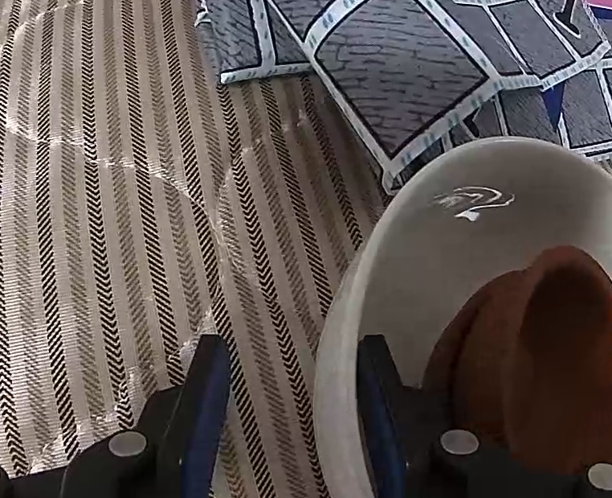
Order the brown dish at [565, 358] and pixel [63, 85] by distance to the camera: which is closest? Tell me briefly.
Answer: The brown dish at [565, 358] is nearer.
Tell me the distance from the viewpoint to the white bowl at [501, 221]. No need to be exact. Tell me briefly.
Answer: Somewhere near 5 in.
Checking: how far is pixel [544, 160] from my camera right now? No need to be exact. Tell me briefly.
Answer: It's about 5 in away.
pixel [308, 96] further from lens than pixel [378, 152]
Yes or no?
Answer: yes
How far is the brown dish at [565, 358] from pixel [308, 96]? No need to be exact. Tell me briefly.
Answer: Just about 5 in.
